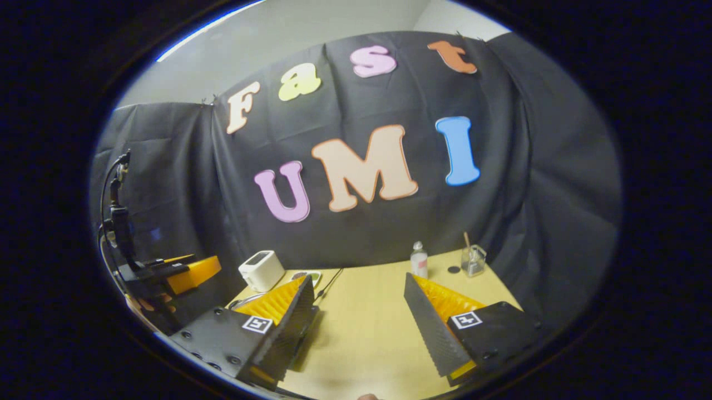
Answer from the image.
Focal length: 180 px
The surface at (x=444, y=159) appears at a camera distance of 638 millimetres.
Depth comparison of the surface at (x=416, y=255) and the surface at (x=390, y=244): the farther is the surface at (x=390, y=244).
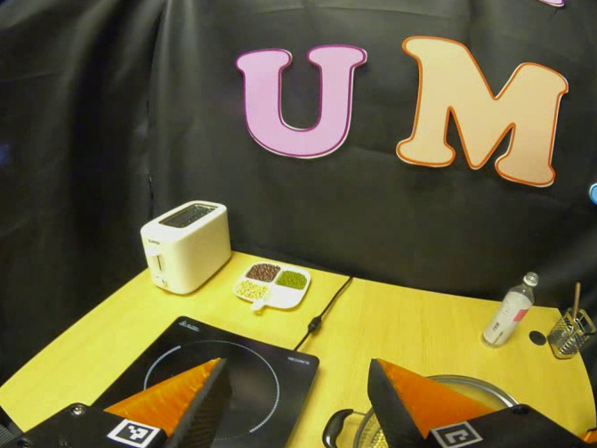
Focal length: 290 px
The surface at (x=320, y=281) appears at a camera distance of 662 millimetres.
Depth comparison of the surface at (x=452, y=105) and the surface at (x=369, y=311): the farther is the surface at (x=369, y=311).
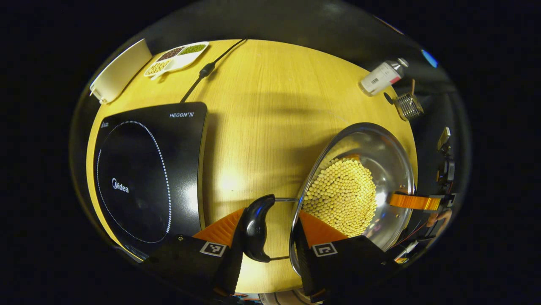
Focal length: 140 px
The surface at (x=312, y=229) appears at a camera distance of 91 millimetres.
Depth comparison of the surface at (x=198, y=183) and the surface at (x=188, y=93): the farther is the surface at (x=188, y=93).
